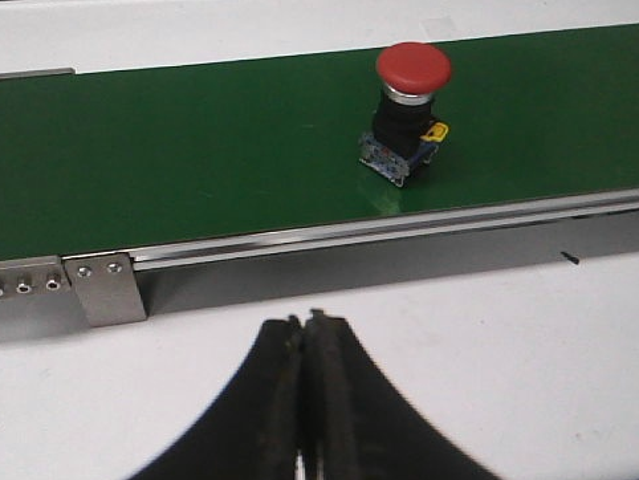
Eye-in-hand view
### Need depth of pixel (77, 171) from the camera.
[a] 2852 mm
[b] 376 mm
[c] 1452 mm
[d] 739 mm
[b]

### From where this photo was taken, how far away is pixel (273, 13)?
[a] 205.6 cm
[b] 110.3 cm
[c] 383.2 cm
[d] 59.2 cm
[d]

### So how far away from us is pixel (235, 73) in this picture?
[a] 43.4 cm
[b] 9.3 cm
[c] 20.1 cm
[a]

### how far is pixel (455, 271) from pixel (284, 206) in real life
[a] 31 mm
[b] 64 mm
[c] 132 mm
[c]

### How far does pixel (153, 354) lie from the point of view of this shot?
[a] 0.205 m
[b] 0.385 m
[b]

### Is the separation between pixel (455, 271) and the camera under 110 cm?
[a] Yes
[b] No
[a]

